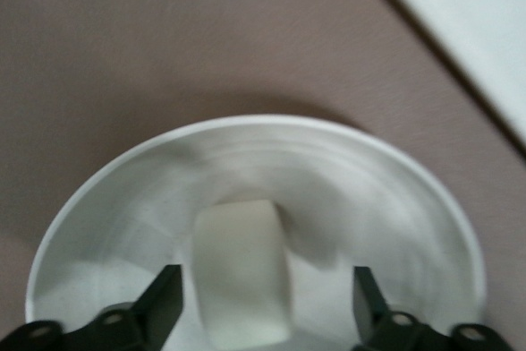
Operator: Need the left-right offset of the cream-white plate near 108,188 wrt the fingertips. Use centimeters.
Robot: left: 6.5
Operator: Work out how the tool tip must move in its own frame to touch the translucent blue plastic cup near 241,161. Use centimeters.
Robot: Not visible.
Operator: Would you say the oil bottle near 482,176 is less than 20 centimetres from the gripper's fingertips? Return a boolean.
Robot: Not visible.
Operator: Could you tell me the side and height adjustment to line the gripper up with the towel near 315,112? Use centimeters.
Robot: Can't see any towel.
